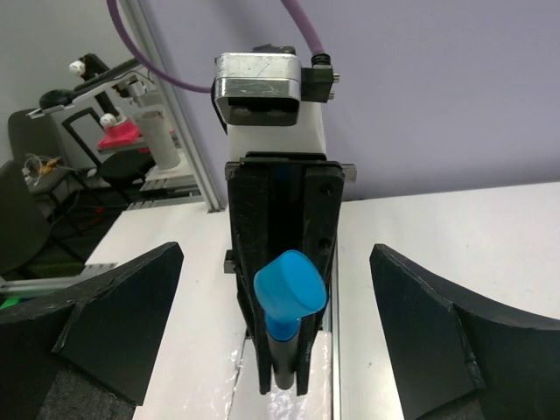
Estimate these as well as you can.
The left-right offset of the blue cap with respect to the end effector is 7 millimeters to the right.
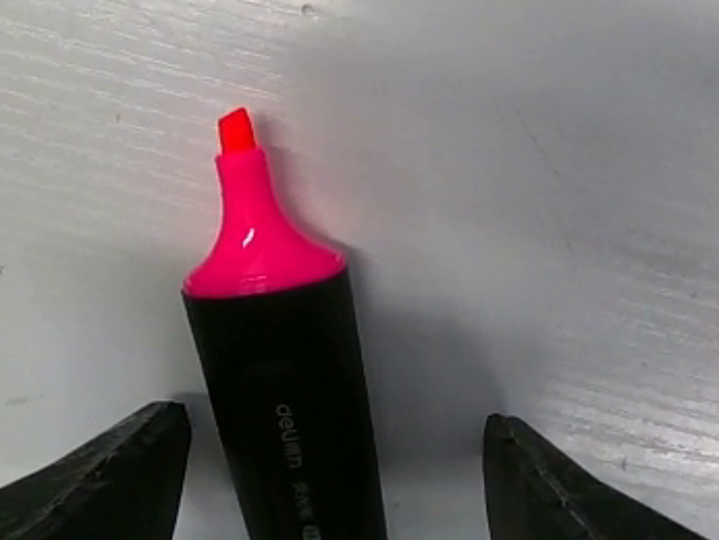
The left-right offset of the highlighter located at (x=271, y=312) with respect to the end effector is 8 millimeters to the left.
